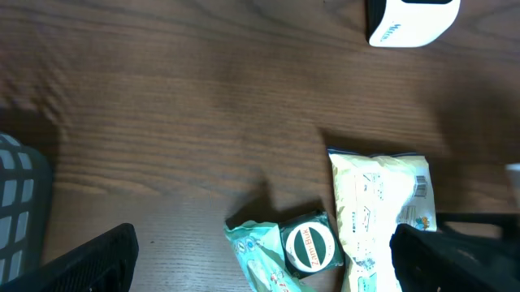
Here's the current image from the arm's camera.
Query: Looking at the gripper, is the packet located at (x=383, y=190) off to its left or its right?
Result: Right!
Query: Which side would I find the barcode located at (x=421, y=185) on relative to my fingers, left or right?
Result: Right, that's it.
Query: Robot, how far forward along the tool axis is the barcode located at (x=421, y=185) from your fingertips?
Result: 17.3 centimeters or so.
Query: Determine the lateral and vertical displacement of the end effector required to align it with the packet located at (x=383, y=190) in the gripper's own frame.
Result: Aligning the claw with the packet located at (x=383, y=190) in the end effector's frame takes 12.8 centimeters to the right and 9.0 centimeters down.
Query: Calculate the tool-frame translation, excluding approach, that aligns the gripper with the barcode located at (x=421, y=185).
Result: Go 17.8 centimeters to the right and 9.6 centimeters down.
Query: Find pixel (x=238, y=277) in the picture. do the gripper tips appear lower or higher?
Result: In the picture, the gripper tips appear higher than pixel (x=238, y=277).
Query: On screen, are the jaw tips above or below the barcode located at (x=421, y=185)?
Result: In the picture, the jaw tips are below the barcode located at (x=421, y=185).
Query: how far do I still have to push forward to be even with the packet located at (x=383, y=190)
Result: The packet located at (x=383, y=190): 15.7 centimeters.
